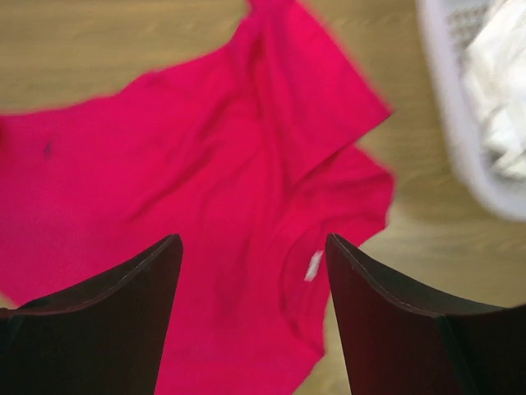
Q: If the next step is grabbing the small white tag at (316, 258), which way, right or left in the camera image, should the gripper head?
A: Right.
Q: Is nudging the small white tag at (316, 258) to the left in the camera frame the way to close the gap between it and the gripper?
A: Yes.
